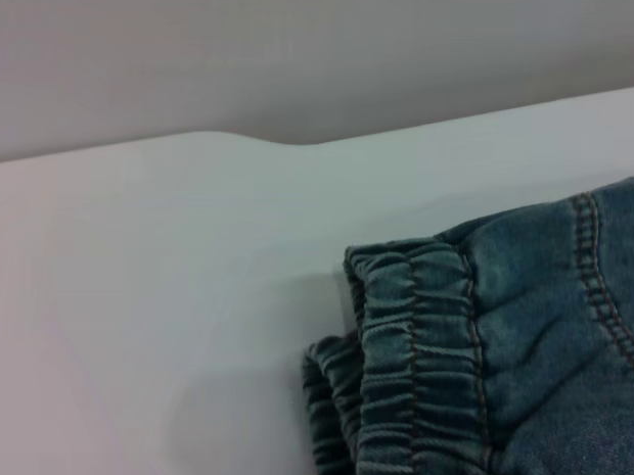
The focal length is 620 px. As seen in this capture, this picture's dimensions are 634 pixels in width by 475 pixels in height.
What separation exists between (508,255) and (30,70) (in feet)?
0.733

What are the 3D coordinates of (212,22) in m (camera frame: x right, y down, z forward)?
(-0.048, -0.099, 0.290)

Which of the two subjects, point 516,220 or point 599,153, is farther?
point 599,153

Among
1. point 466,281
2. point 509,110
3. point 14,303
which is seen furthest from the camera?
point 509,110

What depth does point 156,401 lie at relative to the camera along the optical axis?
9.65 inches

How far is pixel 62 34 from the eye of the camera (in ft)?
0.899

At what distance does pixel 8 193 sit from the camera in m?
0.310

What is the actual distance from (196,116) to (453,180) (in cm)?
13.9

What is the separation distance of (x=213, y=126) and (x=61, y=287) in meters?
0.119

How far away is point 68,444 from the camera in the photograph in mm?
234

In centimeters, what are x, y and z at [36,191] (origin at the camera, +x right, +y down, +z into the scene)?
(-13.9, -2.3, 31.1)

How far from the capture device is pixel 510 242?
22.3 cm

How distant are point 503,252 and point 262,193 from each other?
0.443 feet

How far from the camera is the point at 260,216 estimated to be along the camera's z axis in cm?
30.4

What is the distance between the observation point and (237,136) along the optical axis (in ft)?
1.112

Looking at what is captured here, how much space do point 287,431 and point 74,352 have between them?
0.311 feet

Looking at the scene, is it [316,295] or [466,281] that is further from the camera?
[316,295]

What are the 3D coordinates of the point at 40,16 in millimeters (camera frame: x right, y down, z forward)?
(-116, -93, 264)

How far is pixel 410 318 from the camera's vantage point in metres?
0.207

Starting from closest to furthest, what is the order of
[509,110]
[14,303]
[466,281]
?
[466,281] → [14,303] → [509,110]

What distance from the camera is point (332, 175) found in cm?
32.3

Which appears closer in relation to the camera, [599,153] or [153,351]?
[153,351]

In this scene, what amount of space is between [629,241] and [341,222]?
4.98 inches
